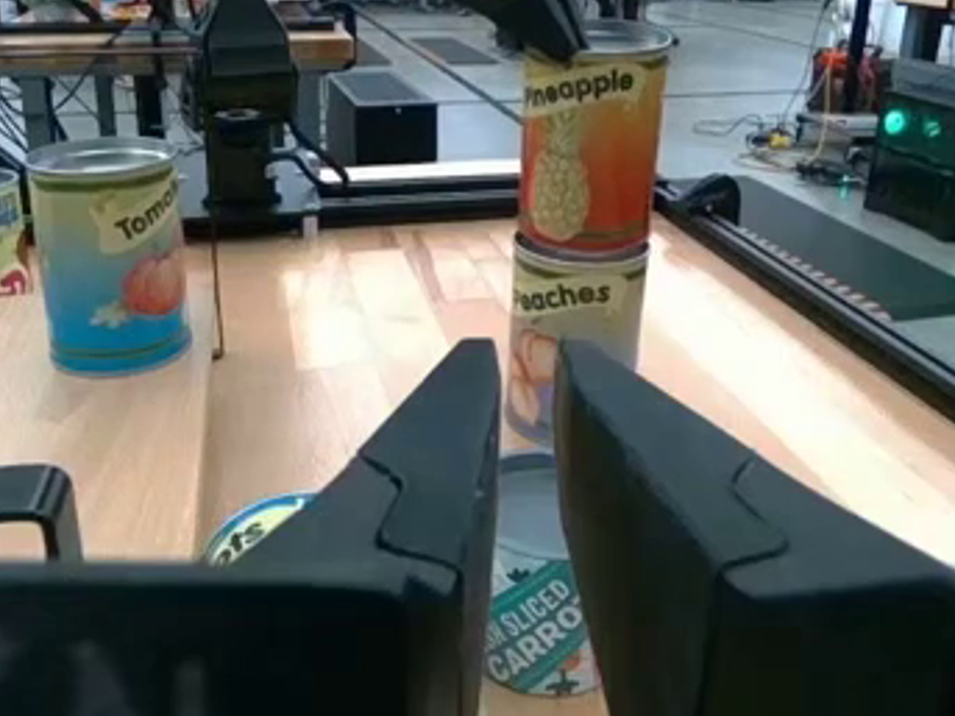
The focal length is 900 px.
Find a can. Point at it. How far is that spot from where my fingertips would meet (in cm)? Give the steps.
Where the fingertips would meet: pixel (534, 389), depth ≈ 10.9 cm
Can: pixel (101, 179), depth ≈ 39.8 cm
Ahead = object depth - fingertip depth = 39.8 - 10.9 = 28.9 cm
Right of the fingertips ≈ -16.4 cm
Down from the fingertips ≈ -4.4 cm
Total distance = sqrt(ahead^2 + right^2 + down^2) = sqrt(28.9^2 + (-16.4)^2 + (-4.4)^2) = 33.5 cm
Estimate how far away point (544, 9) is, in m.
0.379
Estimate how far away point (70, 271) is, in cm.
41.2
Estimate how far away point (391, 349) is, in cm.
55.4
